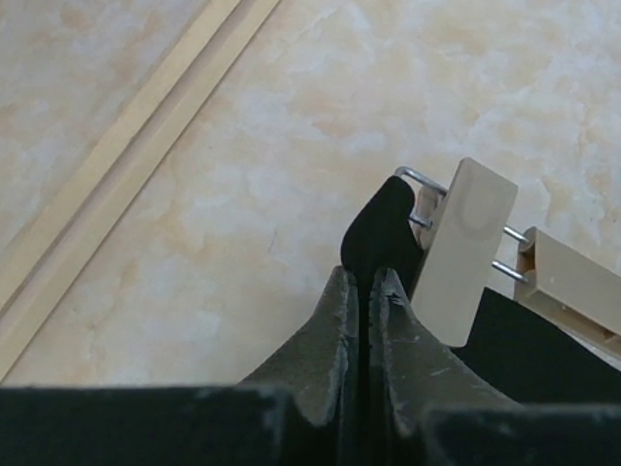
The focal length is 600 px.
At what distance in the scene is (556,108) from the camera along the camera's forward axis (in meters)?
0.322

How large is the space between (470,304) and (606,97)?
0.225 meters

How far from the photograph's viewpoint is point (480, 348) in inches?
6.43

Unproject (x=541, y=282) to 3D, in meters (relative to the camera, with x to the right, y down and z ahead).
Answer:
(0.068, 0.014, 0.170)

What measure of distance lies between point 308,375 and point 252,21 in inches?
12.14

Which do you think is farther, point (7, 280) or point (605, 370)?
point (7, 280)

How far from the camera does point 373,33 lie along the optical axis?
356 mm

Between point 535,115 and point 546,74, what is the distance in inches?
1.15

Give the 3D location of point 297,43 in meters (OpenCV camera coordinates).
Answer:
(-0.007, -0.115, 0.361)

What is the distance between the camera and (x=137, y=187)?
0.332m

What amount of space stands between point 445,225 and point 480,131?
18.0cm

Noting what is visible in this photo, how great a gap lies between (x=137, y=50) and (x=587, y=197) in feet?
0.912

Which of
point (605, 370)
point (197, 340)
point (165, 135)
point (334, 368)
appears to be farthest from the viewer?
point (165, 135)

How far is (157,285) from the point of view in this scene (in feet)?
1.048

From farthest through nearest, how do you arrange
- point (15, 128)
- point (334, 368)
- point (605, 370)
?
point (15, 128) > point (605, 370) > point (334, 368)

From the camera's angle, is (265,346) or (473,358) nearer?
(473,358)

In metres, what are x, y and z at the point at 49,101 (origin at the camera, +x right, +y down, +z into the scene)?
(-0.155, -0.079, 0.370)

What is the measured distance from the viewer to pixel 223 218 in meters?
0.327

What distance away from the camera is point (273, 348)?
0.981ft

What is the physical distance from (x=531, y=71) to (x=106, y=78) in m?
0.254

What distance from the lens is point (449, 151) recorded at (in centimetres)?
32.1

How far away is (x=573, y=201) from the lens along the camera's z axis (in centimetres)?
30.2

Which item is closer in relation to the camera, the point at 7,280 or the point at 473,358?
the point at 473,358
